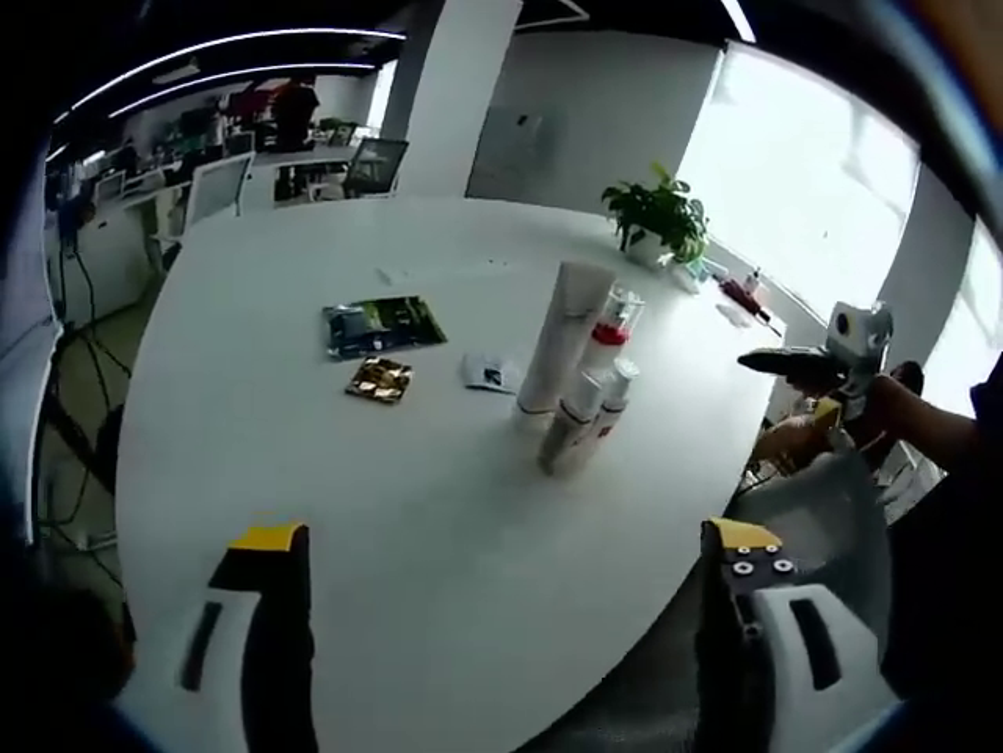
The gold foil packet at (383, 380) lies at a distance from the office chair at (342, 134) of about 385.5 cm.
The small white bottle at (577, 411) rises 11.4 cm from the table.
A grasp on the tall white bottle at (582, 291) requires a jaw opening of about 4.2 cm.
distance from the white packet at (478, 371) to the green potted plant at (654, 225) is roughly 86.2 cm
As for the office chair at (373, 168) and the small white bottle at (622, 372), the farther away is the office chair.
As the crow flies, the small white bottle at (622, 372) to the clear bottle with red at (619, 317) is 5.6 cm.
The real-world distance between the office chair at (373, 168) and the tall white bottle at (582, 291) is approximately 213.9 cm.
